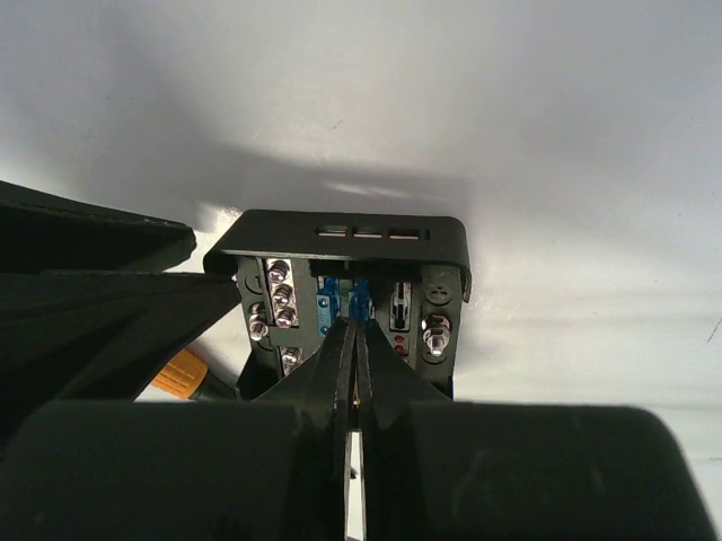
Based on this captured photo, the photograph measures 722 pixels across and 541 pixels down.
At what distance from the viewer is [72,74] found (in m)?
0.154

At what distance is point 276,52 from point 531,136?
0.085 m

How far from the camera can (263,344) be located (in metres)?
0.174

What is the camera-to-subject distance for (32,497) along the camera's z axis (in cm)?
2.9

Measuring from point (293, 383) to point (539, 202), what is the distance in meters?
0.109

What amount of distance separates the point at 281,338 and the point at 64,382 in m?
0.071

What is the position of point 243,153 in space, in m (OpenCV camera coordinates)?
(-0.044, -0.043, 0.160)

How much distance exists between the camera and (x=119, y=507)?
0.029m

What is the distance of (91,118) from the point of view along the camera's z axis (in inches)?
6.35

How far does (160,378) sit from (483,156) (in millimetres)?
169

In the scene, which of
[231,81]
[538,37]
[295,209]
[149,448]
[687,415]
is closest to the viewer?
[149,448]

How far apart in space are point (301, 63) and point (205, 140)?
0.046 m

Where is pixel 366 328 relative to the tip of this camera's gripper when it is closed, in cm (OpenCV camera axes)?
(0.6, -0.2, -2.0)

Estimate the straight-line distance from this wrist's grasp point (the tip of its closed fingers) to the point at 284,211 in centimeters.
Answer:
5.1

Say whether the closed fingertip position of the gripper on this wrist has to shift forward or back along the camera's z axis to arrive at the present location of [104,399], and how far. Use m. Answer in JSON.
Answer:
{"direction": "back", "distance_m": 0.019}

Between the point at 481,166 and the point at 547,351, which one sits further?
the point at 547,351

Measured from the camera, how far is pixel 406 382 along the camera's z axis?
3.47 inches

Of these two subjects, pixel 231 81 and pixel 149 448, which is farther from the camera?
pixel 231 81

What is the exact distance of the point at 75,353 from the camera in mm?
117

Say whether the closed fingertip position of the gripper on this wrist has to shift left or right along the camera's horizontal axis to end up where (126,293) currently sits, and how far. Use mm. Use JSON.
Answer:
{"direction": "left", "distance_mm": 59}

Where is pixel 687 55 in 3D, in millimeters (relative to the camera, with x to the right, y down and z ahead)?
(90, -61, 122)

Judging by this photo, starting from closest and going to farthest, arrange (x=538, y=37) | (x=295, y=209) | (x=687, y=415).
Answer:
(x=538, y=37) < (x=295, y=209) < (x=687, y=415)

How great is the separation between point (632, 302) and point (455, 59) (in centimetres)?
11.3

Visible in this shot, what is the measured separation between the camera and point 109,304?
116mm

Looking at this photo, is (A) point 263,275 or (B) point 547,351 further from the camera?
(B) point 547,351

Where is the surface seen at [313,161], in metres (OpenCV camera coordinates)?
(-0.018, -0.040, 0.157)

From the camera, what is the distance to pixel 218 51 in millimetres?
141
